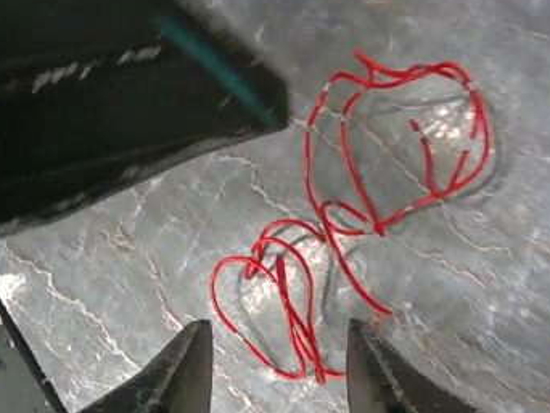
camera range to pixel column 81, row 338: 23.6 centimeters
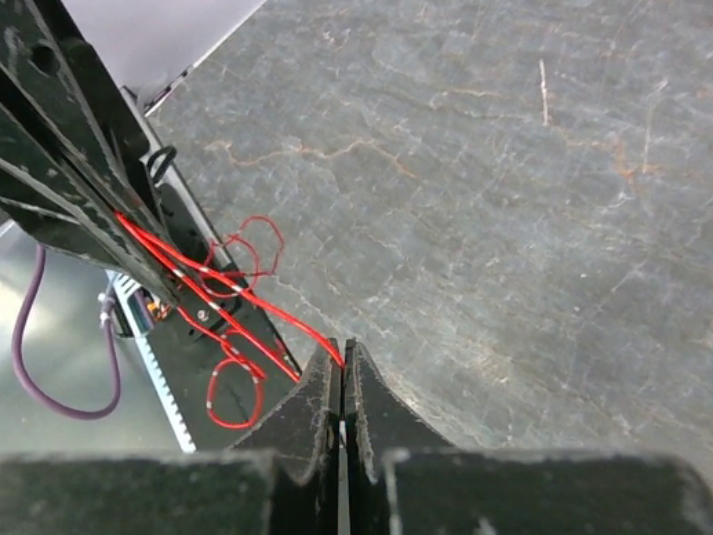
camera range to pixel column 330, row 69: 58.1 centimeters
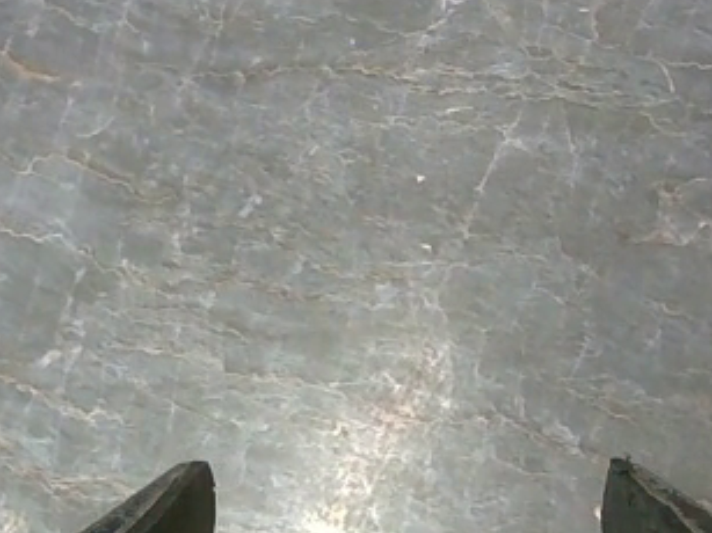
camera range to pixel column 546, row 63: 33.0 centimeters
